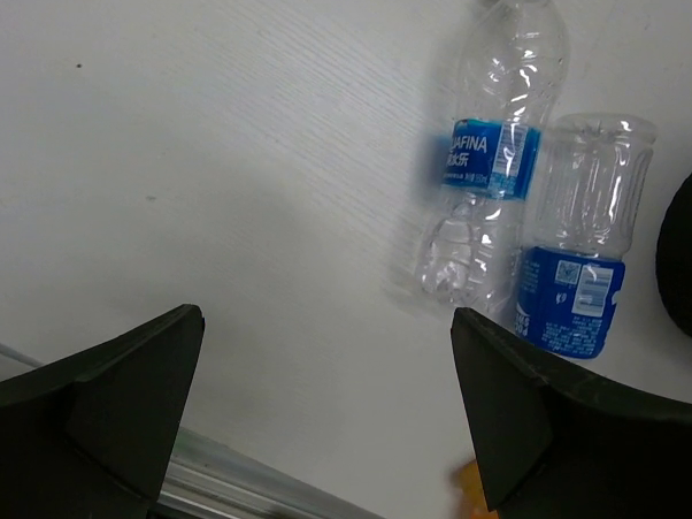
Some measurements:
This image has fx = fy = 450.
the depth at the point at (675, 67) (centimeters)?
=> 35
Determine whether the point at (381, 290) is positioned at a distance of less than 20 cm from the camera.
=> no
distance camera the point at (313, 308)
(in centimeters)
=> 32
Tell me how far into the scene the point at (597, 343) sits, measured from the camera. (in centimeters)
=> 30
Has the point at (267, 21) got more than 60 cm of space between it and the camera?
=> no
